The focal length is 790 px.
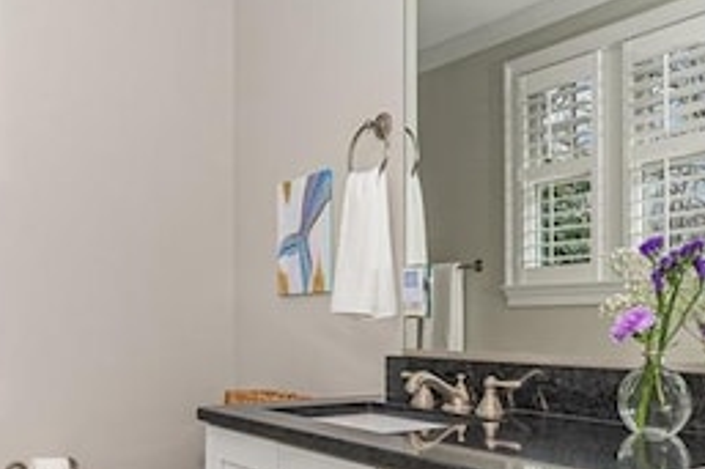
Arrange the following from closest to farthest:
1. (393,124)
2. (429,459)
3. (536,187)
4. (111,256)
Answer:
(429,459) < (536,187) < (393,124) < (111,256)

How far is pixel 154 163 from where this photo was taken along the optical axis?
263 centimetres

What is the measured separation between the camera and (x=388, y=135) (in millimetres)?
2087

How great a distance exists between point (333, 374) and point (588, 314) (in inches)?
33.4

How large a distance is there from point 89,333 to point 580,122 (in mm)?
1585

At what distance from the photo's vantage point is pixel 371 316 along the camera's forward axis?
2.02m

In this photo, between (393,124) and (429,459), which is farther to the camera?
(393,124)

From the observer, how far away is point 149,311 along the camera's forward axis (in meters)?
2.56

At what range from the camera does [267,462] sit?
144 centimetres

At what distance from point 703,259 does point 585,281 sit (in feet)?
1.09

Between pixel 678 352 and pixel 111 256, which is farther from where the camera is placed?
pixel 111 256

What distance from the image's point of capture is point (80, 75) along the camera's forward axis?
2518 mm

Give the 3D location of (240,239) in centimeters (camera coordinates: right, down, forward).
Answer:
(-39, 3, 273)

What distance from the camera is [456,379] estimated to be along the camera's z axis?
1822mm

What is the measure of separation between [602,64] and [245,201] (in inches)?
53.7

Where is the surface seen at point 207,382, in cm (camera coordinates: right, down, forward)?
(-50, 51, 263)

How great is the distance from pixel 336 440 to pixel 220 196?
163 cm

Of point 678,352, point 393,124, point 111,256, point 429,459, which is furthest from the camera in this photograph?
point 111,256

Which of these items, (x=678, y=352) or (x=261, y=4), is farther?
(x=261, y=4)

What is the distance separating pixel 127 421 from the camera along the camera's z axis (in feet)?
8.12

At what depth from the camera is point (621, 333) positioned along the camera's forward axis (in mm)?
1246

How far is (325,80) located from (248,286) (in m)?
0.74

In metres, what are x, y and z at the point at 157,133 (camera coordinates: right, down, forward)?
(-0.65, -0.33, 2.65)
